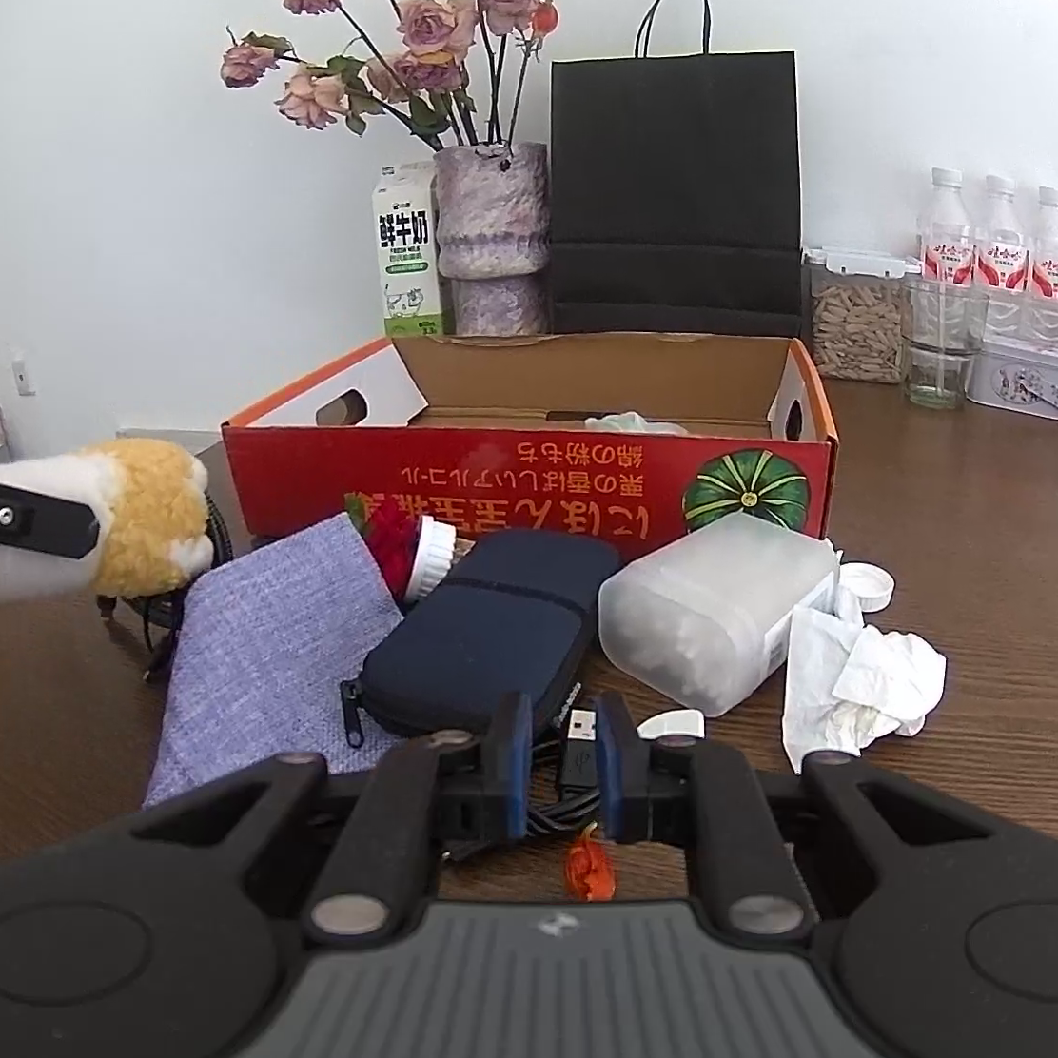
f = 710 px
Input: Which way should the camera pan to bring the white round lid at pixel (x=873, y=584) to the middle of the frame: left or right? Answer in JSON.
Output: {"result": "right"}
Input: To protect a centred gripper from the white round lid, on which side should a bumper pad go, left or right? Answer in JSON.
Output: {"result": "right"}
Input: Looking at this photo's reflection in a mirror, which side of the picture is the translucent white container at pixel (x=694, y=618) on, left or right? Answer in JSON.
Output: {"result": "left"}
